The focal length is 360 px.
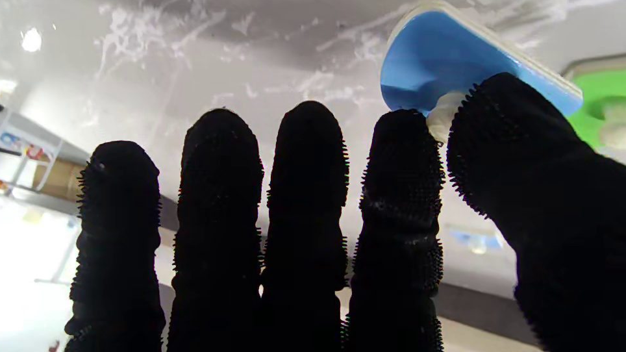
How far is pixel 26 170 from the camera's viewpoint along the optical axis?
12.681 feet

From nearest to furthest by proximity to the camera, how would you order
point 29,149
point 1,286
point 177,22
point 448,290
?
point 177,22
point 448,290
point 29,149
point 1,286

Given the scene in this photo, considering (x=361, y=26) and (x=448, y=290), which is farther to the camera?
(x=448, y=290)

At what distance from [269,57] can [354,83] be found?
0.034 m

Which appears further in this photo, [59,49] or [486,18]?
[59,49]

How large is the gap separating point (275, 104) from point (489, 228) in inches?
7.29

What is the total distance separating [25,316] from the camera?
3627mm

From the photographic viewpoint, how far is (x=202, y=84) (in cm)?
16.7

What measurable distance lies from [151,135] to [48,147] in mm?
2715

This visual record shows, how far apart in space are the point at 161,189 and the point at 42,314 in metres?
4.461

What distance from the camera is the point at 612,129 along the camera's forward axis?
108 millimetres

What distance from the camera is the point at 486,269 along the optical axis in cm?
40.8

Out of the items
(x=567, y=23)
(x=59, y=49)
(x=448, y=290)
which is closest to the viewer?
(x=567, y=23)

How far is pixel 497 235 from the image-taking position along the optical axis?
0.268 m

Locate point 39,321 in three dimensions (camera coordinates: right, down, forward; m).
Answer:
(-2.963, 1.582, 3.626)

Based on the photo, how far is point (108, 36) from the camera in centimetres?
14.6

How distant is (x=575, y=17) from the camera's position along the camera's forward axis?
0.291 ft

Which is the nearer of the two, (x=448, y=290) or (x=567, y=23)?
(x=567, y=23)

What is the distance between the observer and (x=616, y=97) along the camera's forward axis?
0.346 ft

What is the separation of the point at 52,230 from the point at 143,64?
15.948 ft

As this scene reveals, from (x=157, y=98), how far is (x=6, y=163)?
513.2cm

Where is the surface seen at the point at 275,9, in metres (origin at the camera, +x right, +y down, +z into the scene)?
(-0.012, -0.052, 0.109)

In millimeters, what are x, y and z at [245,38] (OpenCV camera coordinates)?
(-24, -49, 126)
